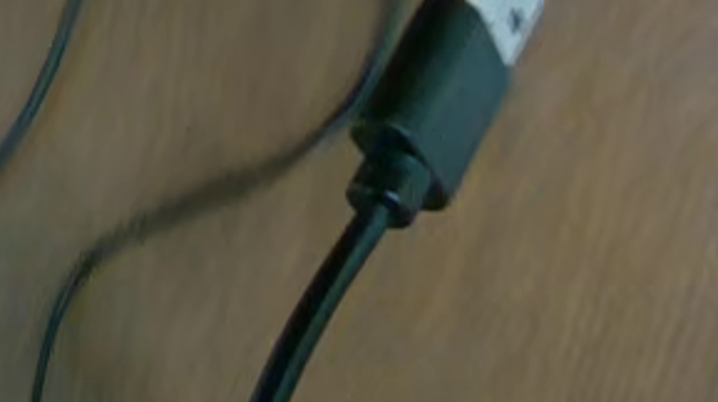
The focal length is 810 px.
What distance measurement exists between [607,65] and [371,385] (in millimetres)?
93

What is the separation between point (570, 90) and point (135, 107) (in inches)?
4.57

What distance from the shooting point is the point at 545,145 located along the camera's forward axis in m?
0.19

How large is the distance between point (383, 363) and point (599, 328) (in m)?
0.05

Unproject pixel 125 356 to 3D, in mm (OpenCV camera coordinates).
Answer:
(-70, 47, 232)

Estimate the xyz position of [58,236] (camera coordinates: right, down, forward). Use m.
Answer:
(-0.093, 0.011, 0.239)

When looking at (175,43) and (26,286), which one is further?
(26,286)

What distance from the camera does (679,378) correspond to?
0.605 ft

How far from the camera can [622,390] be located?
0.19 metres

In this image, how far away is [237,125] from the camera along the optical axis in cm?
21.7

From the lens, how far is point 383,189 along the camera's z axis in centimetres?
9.4

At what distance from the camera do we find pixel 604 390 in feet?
0.62

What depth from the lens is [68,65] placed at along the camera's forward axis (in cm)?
23.5

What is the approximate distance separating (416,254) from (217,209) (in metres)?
0.06

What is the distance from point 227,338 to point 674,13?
5.20 inches

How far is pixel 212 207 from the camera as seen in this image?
22.0 centimetres

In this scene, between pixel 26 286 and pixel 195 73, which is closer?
pixel 195 73

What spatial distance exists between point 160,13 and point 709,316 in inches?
6.11

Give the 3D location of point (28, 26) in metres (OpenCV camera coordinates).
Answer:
(-0.102, -0.054, 0.239)

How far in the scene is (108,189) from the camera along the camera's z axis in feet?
0.76
